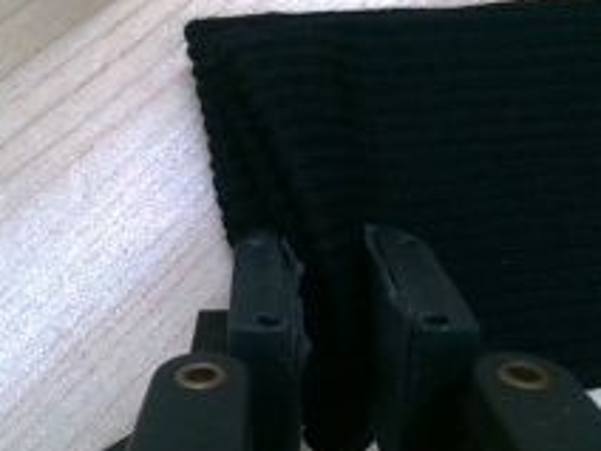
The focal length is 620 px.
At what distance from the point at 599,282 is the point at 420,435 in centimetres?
4.4

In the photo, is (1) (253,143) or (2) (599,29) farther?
(2) (599,29)

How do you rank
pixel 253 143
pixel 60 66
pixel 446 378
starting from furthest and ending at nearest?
pixel 60 66, pixel 253 143, pixel 446 378

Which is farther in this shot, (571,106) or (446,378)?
(571,106)

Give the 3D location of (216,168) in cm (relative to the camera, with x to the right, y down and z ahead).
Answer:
(-1.5, -1.0, 11.1)

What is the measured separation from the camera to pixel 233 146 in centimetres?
10.0

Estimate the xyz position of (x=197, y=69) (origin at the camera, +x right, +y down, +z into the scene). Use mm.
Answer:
(-20, -30, 119)

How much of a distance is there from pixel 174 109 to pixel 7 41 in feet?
0.114

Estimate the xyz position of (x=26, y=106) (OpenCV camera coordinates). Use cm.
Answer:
(-5.2, -2.3, 11.5)

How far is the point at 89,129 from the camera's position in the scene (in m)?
0.116

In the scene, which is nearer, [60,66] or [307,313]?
[307,313]

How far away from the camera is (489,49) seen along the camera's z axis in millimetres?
107

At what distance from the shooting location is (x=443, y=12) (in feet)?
0.364

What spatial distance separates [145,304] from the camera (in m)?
0.113

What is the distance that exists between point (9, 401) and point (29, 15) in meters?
0.073

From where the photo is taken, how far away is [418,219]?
3.95 inches

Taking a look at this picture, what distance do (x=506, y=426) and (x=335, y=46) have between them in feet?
0.212

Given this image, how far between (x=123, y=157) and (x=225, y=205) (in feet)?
0.076

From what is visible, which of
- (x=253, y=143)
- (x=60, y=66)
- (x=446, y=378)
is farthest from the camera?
(x=60, y=66)

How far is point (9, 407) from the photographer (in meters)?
0.107

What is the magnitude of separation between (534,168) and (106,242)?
0.076 m

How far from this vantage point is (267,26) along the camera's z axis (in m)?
0.110

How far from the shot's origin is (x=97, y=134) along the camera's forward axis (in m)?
0.116
